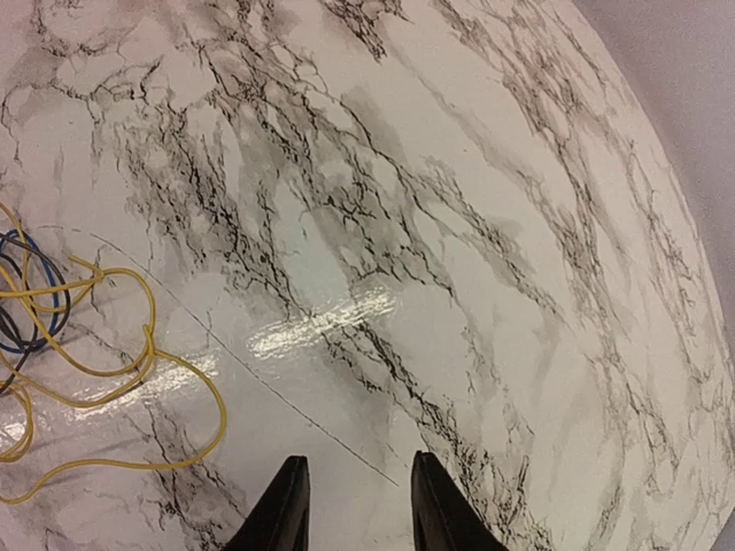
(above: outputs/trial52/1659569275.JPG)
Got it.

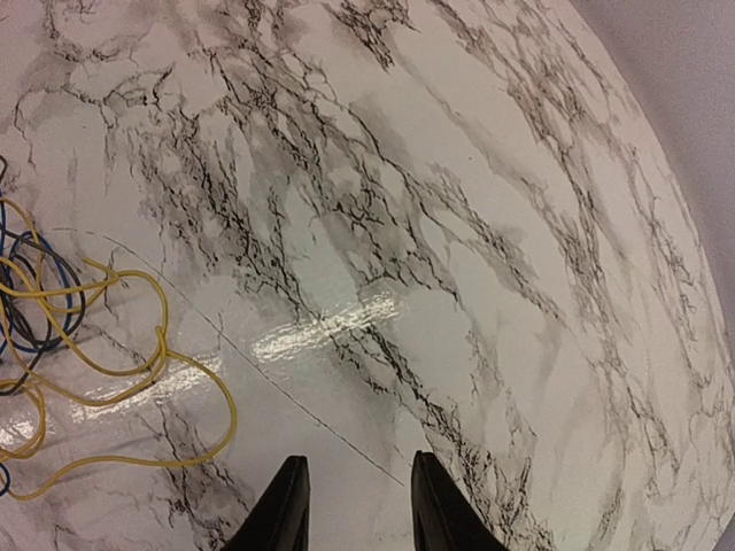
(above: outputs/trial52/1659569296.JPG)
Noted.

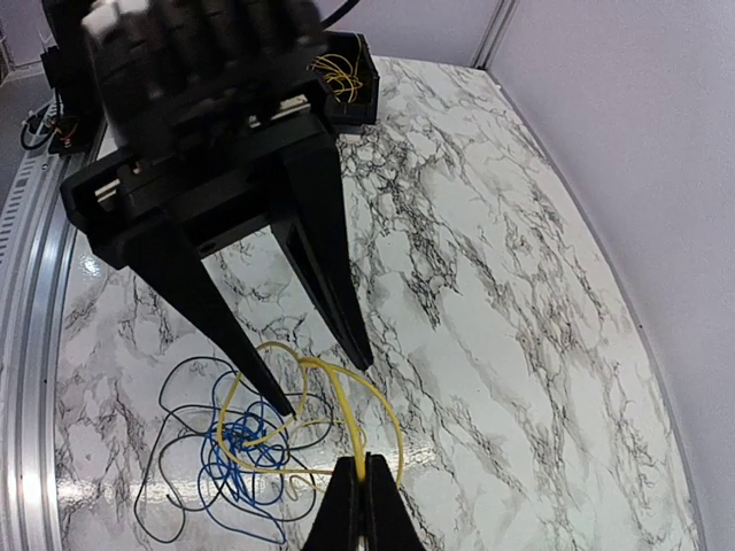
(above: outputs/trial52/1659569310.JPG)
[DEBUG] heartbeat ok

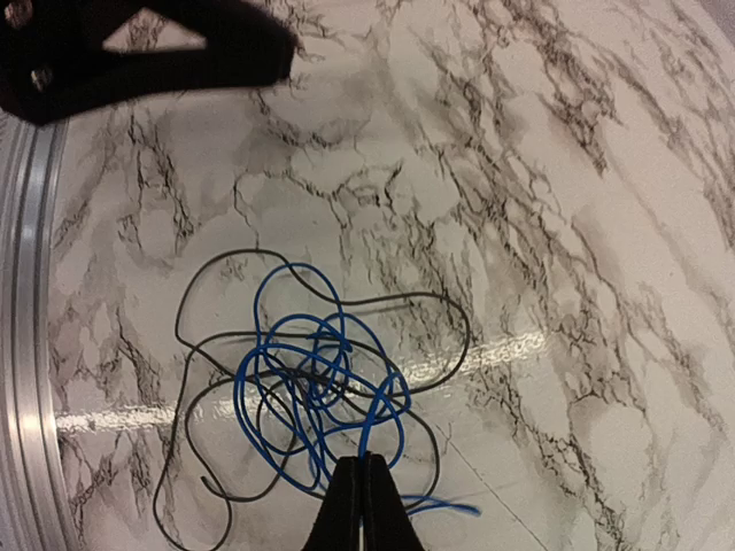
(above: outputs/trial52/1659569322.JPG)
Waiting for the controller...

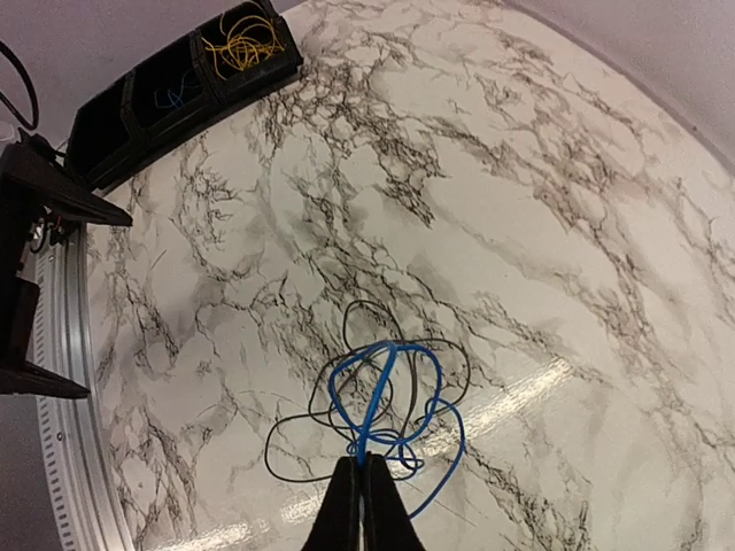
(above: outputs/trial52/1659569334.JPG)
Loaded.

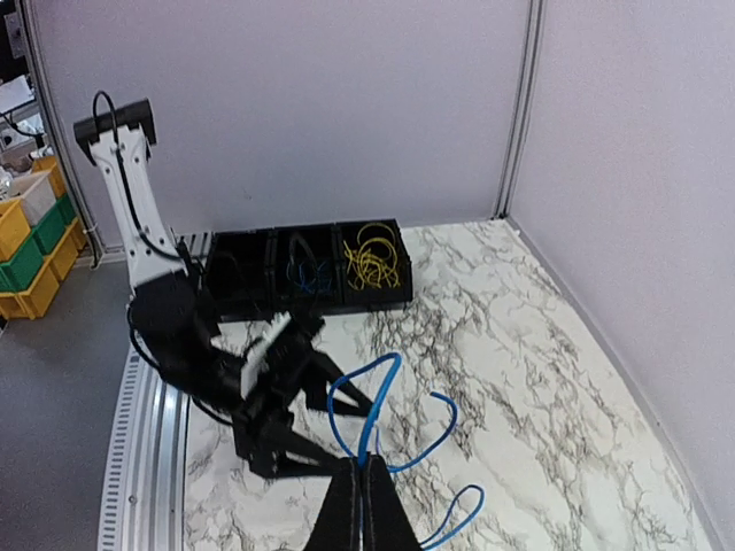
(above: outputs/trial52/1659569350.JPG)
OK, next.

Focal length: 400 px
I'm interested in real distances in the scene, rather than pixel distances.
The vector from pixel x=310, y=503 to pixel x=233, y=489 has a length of 10 centimetres.
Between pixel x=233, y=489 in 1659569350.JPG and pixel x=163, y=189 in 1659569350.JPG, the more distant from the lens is pixel x=163, y=189 in 1659569350.JPG.
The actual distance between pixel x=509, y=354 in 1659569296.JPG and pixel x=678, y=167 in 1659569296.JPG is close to 35 centimetres.
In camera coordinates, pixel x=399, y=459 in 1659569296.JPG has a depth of 18 centimetres.
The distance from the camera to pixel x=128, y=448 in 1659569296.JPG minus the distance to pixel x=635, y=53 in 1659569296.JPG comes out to -20 centimetres.
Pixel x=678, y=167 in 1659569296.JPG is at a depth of 34 centimetres.
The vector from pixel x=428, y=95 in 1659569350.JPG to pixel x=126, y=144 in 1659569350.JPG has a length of 63 centimetres.
